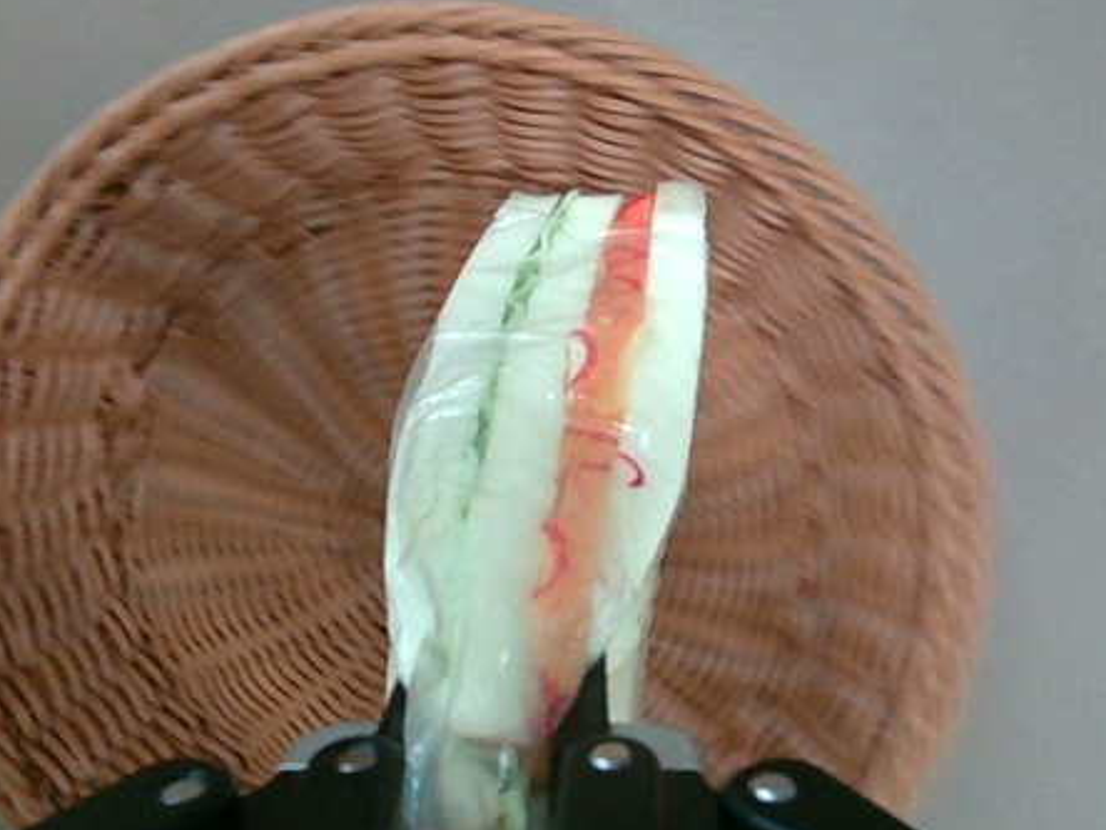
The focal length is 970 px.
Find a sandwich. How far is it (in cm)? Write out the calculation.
Pixel: (541, 507)
Endpoints: (385, 543), (657, 579)
Apparent size = √((657 − 385)² + (579 − 543)²) = 274 px
Physical size ≈ 4.1 cm
Distance = focal length × physical size ÷ apparent size = 970 × 4.1 ÷ 274 = 14.5 cm
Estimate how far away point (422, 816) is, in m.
0.128
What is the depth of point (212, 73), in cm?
24.5
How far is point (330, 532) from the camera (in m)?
0.305
